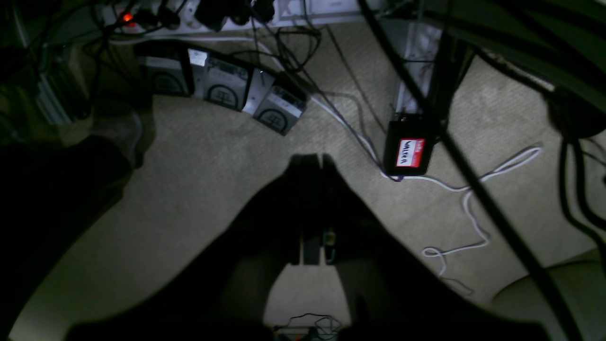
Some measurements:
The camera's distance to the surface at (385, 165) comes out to sixty-two centimetres.
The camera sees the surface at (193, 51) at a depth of fifty-two centimetres.
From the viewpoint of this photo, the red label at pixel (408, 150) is fifty-eight centimetres away.
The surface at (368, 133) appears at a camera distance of sixty-five centimetres.
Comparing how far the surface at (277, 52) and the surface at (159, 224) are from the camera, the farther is the surface at (159, 224).
